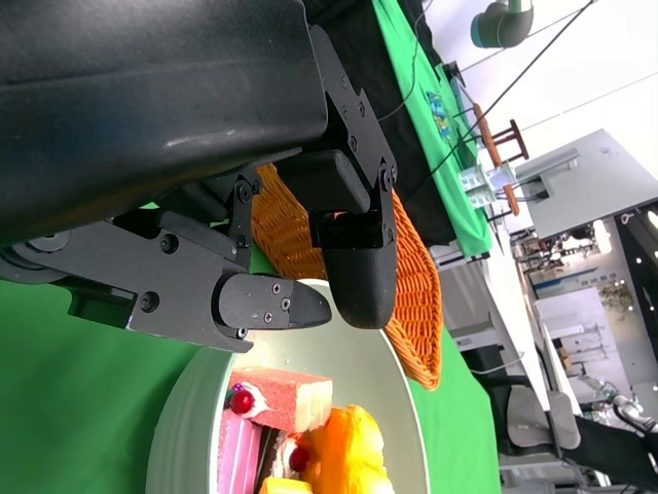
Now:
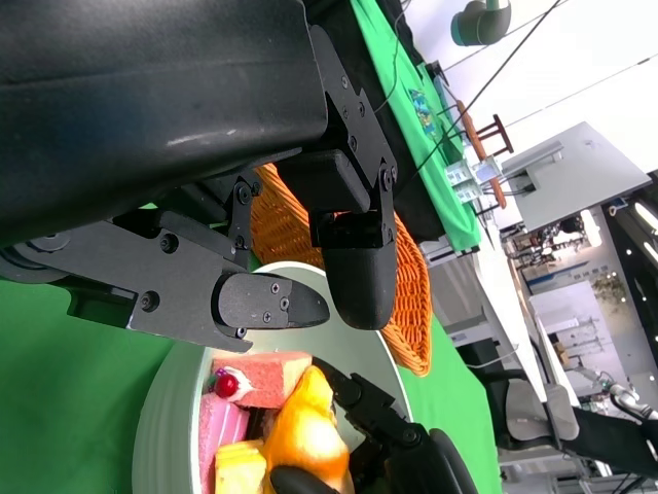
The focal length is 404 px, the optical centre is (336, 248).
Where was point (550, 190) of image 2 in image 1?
[564, 198]
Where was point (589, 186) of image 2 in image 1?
[604, 196]
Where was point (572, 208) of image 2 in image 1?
[584, 218]
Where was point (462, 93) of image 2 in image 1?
[479, 96]
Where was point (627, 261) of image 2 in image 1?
[636, 270]
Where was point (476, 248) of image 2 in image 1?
[486, 254]
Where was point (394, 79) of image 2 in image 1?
[412, 81]
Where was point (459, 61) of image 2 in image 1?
[476, 62]
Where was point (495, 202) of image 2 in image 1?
[507, 208]
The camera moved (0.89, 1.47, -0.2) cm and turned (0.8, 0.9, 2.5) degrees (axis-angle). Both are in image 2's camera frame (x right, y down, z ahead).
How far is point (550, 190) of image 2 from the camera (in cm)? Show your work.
In image 1: (564, 198)
Lens distortion: small
Without the rotation = (564, 198) rotated by (-0.8, -0.9, -2.5) degrees = (553, 194)
Shift in y = 194 - 190 = 4 px, too small to triangulate
Estimated depth ≈ 133.0 cm
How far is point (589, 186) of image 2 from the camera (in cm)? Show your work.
In image 1: (604, 196)
Lens distortion: small
Without the rotation = (604, 196) rotated by (-0.8, -0.9, -2.5) degrees = (592, 191)
Shift in y = 191 - 186 = 5 px, too small to triangulate
Estimated depth ≈ 123.9 cm
